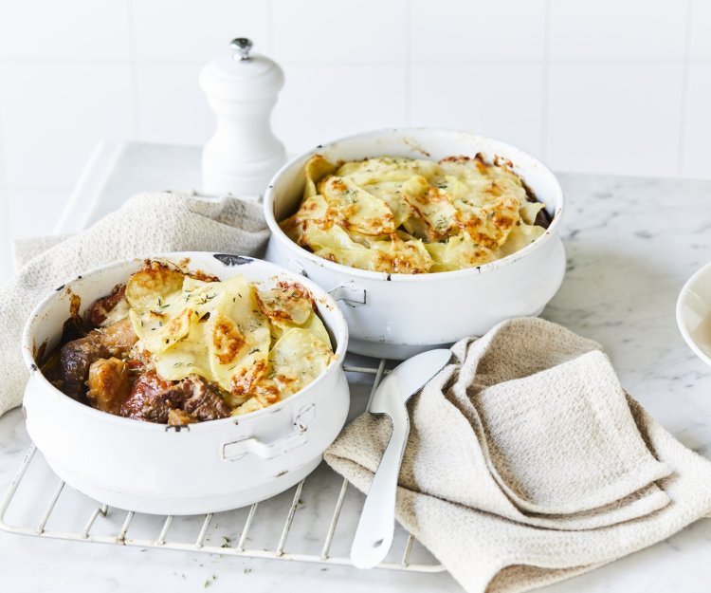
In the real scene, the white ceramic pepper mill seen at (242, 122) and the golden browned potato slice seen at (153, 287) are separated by 252 millimeters, point to point.
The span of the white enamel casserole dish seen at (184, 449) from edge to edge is 178 millimeters.
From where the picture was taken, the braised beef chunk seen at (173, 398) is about 899 millimeters away.
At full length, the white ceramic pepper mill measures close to 121 millimeters.
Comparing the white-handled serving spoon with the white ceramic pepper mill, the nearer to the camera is the white-handled serving spoon.
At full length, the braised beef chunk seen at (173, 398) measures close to 58 millimeters.
